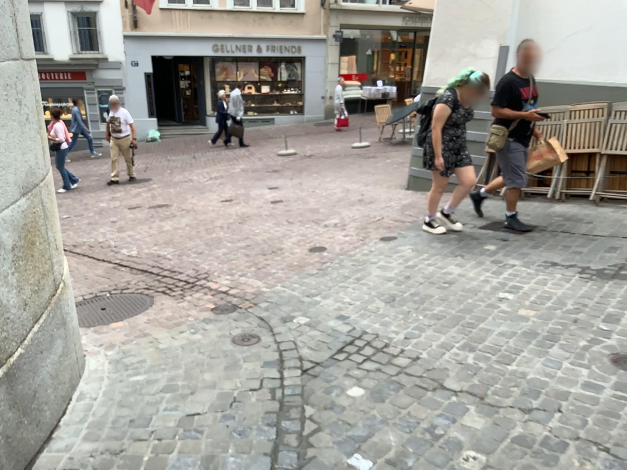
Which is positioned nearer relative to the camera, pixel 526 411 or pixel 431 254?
pixel 526 411

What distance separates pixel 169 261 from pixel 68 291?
2.52 meters

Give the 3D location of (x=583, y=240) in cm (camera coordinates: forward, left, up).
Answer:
(452, -236, -4)

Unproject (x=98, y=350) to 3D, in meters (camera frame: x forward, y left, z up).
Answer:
(3.19, 1.27, -0.70)

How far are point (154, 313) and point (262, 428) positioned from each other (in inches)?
72.6

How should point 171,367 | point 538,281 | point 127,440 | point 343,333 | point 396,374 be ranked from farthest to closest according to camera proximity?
point 538,281, point 343,333, point 171,367, point 396,374, point 127,440

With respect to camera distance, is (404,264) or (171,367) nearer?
(171,367)

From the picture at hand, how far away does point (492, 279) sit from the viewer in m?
3.78

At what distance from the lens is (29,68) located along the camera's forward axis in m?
2.09

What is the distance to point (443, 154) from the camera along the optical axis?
15.6ft

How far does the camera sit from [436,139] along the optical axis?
4.71 meters

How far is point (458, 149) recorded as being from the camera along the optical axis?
4684 millimetres

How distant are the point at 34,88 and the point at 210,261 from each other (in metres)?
2.89

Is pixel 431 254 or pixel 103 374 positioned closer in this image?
pixel 103 374

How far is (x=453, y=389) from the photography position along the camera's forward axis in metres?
2.50

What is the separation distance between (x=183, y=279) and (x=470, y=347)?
2603 mm

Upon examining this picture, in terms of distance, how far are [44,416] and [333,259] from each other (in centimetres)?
293

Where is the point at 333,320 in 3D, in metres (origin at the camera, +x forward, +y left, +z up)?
(3.42, -0.16, -0.56)

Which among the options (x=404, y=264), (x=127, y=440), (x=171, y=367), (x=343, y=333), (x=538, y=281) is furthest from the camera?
(x=404, y=264)

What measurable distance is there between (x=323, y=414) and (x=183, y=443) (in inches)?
24.5

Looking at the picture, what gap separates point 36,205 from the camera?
2148 mm

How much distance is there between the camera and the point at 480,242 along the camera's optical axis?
4656mm

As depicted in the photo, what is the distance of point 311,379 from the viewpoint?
8.85ft
